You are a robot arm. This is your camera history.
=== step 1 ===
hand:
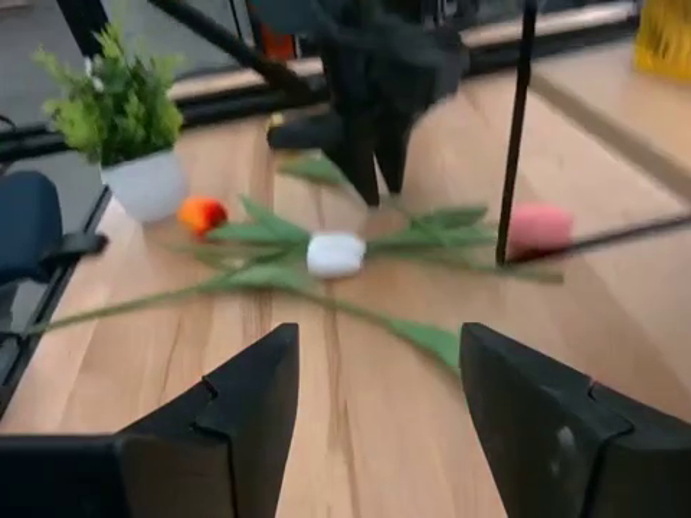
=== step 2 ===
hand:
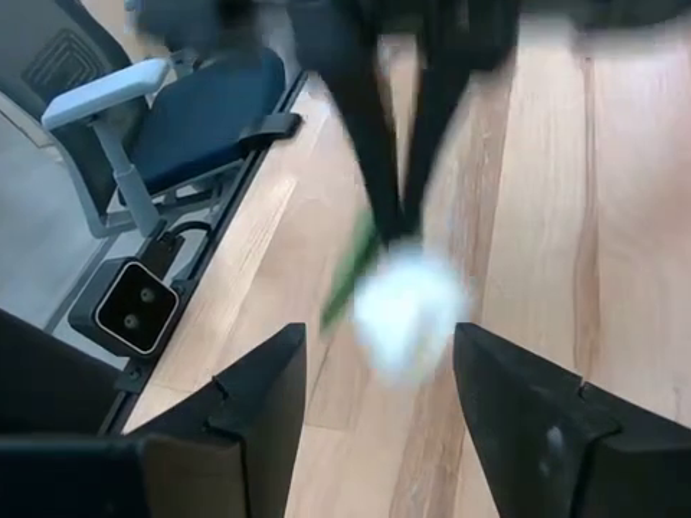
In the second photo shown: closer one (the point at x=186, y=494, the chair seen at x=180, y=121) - the point at x=186, y=494
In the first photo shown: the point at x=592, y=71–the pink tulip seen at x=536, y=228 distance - 0.130 metres
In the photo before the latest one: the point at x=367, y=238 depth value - 0.392 metres
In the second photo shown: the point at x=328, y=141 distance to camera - 0.348 metres
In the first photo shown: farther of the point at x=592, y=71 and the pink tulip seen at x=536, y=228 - the pink tulip seen at x=536, y=228
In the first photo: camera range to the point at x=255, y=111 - 0.608 metres
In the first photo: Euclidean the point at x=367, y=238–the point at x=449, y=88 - 0.132 metres
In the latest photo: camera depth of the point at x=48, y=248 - 2.198 metres
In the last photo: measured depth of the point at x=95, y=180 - 1.093 metres
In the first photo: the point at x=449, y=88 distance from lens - 0.342 metres
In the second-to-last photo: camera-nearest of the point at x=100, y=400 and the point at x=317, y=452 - the point at x=317, y=452
